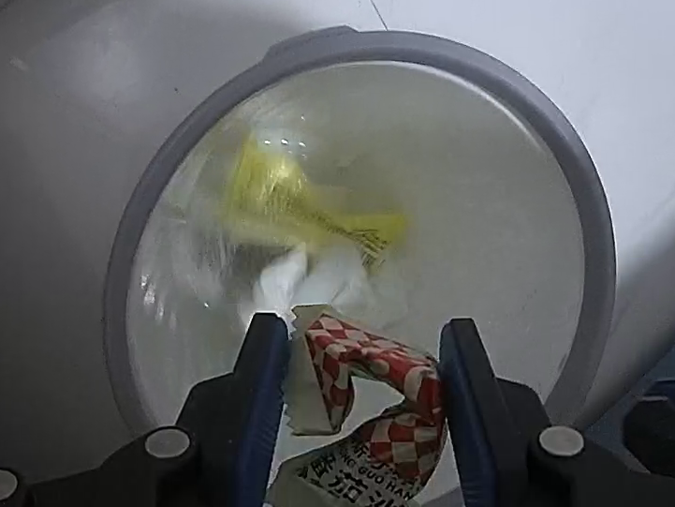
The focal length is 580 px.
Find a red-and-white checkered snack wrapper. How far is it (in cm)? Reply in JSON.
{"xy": [359, 487], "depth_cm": 10.3}
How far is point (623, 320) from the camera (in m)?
0.52
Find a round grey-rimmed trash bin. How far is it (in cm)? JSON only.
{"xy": [499, 191], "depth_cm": 26.6}
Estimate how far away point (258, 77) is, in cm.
18.0
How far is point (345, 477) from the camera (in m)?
0.10
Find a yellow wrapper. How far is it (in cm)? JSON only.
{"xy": [270, 203], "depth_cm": 33.7}
